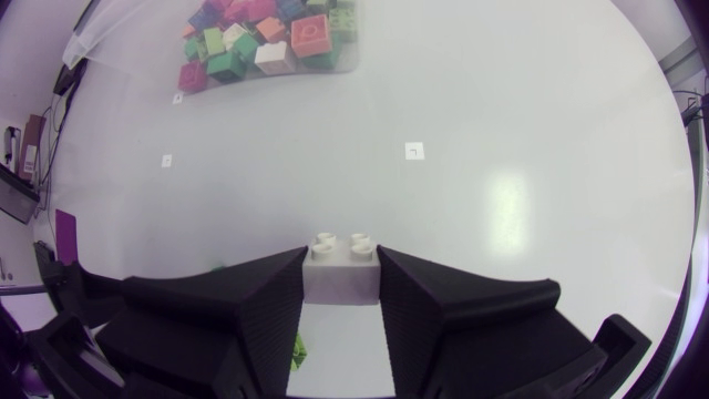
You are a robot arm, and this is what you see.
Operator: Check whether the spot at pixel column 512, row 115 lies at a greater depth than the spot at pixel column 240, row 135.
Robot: No
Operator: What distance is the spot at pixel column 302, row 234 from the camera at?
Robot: About 21.6 cm
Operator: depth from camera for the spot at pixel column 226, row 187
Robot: About 23.4 cm
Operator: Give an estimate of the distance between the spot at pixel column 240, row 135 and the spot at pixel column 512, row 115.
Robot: About 26.9 cm
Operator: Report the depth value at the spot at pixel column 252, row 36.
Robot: About 18.2 cm
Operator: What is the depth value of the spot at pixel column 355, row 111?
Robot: About 22.0 cm
